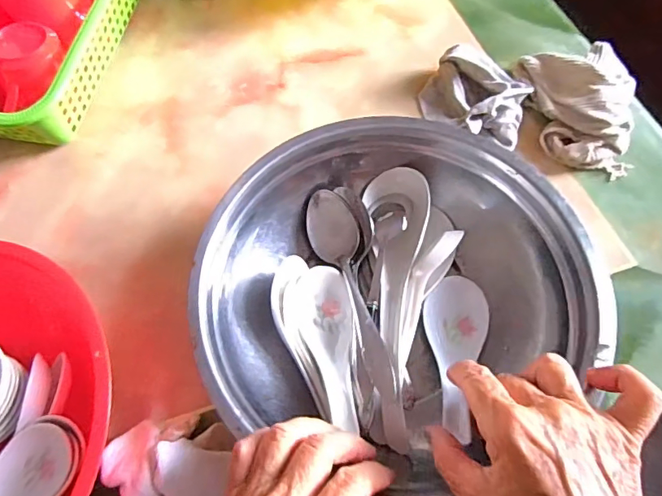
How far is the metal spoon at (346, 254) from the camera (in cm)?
34.9
